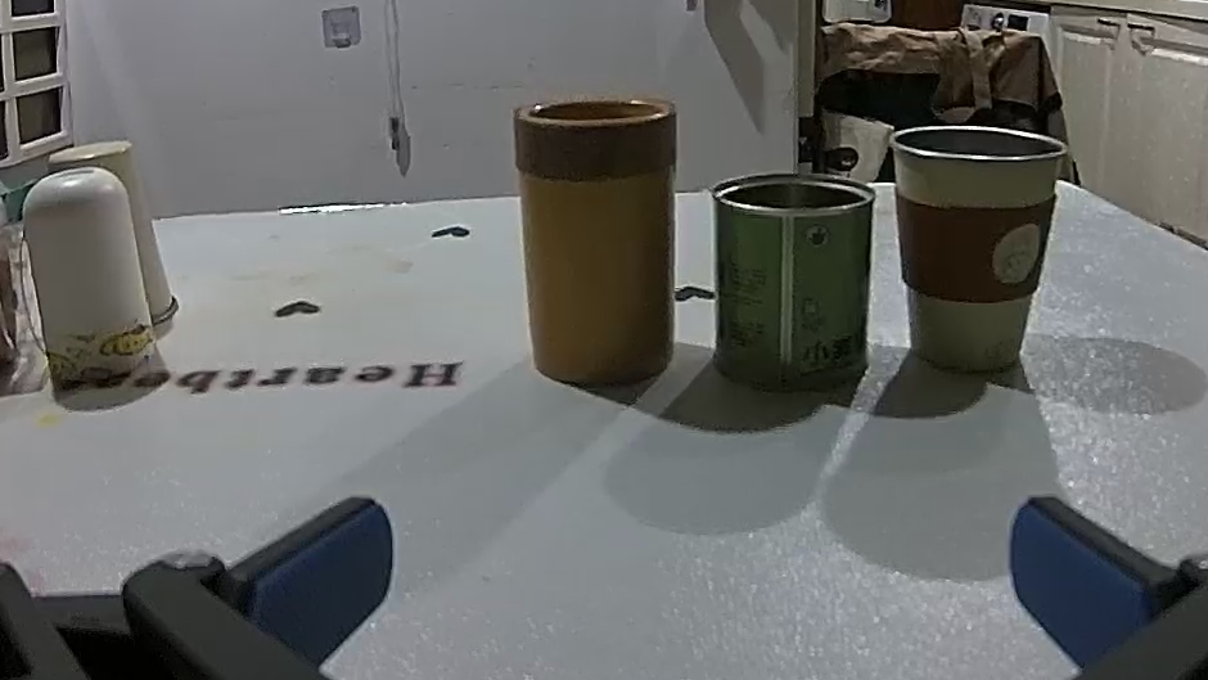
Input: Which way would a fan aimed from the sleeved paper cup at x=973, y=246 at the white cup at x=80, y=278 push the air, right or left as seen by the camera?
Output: Left.
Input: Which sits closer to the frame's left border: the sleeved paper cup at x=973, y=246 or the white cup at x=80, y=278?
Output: The white cup.
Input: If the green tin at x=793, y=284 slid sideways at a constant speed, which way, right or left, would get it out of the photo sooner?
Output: Right.
